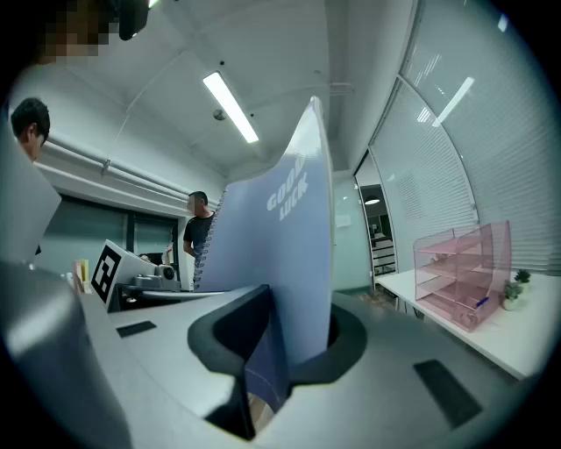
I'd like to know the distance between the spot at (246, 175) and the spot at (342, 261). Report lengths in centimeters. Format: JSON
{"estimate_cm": 290.3}
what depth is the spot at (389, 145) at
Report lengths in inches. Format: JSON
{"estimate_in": 43.5}
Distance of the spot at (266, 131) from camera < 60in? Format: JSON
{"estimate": false}
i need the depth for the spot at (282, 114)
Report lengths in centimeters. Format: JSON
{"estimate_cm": 203.3}
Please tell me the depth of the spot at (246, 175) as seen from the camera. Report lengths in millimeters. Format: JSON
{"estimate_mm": 3200}
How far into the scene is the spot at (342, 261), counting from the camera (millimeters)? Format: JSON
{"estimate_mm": 2230}
